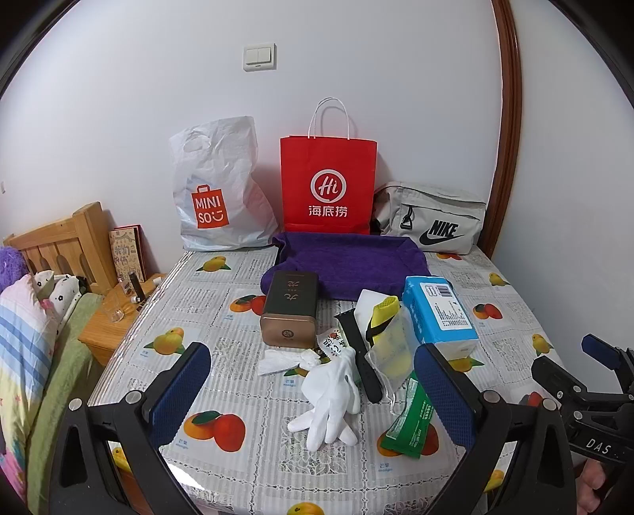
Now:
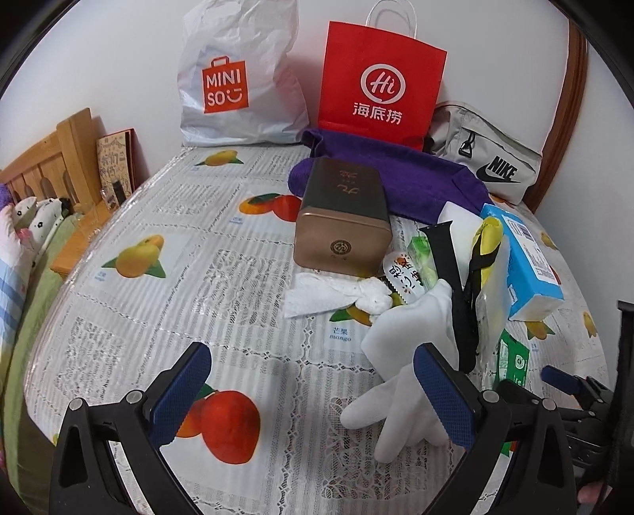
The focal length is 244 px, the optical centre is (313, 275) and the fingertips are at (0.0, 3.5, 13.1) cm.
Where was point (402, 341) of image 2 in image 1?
[319, 385]
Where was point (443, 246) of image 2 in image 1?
[350, 325]
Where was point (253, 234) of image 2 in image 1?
[240, 326]
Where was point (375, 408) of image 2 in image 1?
[306, 421]
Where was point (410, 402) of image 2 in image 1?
[320, 416]
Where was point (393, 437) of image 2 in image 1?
[313, 436]
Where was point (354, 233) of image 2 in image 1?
[293, 325]
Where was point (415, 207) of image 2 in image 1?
[350, 292]
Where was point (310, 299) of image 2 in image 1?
[272, 365]
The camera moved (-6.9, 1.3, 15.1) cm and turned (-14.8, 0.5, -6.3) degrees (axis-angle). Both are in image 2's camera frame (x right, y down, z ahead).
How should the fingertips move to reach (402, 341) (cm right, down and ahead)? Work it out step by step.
Match in image 1: (319, 385)
Lens distortion: too large to triangulate
Depth ≈ 16.2 cm
Right of the camera ≈ 6.4 cm
Down from the camera ≈ 4.8 cm
Offset = (right, down, depth) - fingertips = (6.4, 4.8, 16.2) - (0.0, 3.5, 13.1) = (6.4, 1.3, 3.1) cm
Would closing now pinch that exact spot? no
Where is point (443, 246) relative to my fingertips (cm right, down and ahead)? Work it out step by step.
Match in image 1: (350, 325)
Lens distortion: too large to triangulate
Depth ≈ 19.1 cm
Right of the camera ≈ 11.4 cm
Down from the camera ≈ -2.5 cm
Offset = (right, down, depth) - fingertips = (11.4, -2.5, 19.1) - (0.0, 3.5, 13.1) = (11.4, -6.0, 6.0) cm
Would closing now pinch that exact spot? no
